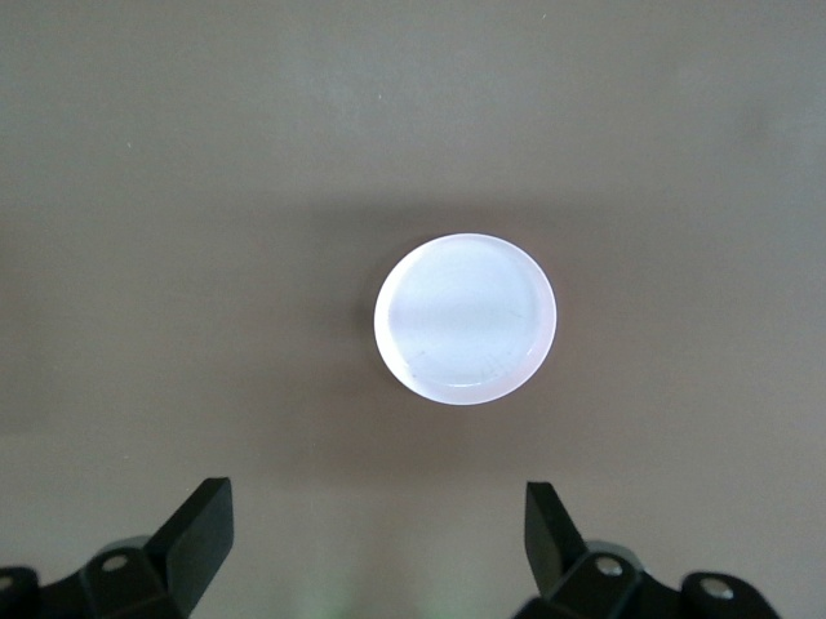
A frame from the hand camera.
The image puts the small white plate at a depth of 52.0 cm.
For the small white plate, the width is 18.4 cm.
